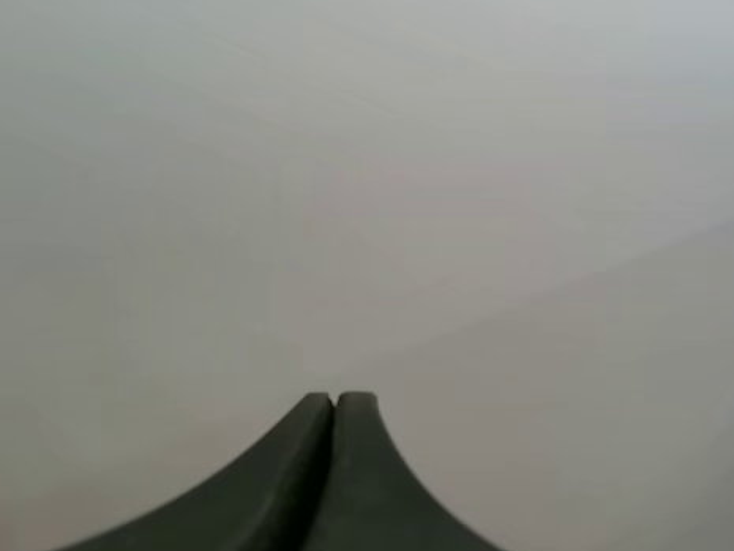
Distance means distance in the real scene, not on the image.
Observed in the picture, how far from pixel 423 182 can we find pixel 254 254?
11.9cm

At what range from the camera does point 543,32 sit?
1.135ft

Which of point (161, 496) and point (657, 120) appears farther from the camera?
point (161, 496)

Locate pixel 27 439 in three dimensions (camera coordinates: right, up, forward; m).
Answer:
(-0.246, -0.119, 0.463)

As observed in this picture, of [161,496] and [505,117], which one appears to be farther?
[161,496]

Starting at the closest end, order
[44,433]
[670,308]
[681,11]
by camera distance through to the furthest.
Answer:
[681,11] < [670,308] < [44,433]

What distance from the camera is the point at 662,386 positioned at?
0.426 metres

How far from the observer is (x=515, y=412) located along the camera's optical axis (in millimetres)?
438

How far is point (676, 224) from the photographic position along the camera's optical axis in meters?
0.384

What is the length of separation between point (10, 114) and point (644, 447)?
1.581ft

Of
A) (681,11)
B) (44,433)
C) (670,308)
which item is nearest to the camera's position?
(681,11)

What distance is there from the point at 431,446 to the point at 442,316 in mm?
104

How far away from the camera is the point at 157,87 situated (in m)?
0.366

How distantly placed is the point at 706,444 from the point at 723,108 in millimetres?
247

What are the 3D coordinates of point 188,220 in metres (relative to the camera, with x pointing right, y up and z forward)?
(-0.113, 0.035, 0.396)

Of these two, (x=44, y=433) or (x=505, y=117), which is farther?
(x=44, y=433)

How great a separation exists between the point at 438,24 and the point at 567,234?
0.507 feet

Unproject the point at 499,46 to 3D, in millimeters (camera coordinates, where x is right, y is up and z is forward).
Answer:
(78, 135, 350)

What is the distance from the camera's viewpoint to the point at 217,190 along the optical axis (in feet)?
1.271

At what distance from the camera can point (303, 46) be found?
0.354 metres

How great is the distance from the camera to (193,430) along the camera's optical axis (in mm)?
454

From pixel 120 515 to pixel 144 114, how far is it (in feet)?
1.005

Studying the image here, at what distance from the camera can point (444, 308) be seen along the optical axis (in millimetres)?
411
